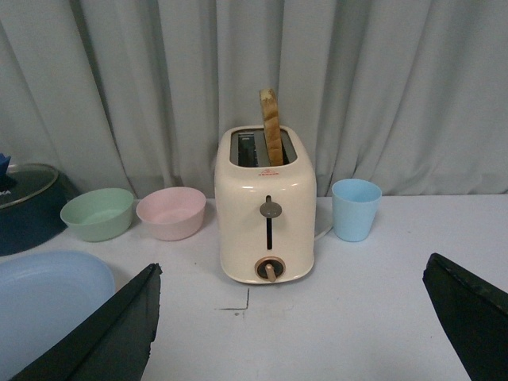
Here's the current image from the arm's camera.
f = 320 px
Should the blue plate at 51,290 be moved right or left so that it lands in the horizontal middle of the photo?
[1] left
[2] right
2
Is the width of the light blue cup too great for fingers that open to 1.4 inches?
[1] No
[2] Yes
2
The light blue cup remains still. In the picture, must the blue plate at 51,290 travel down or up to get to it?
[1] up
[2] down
1
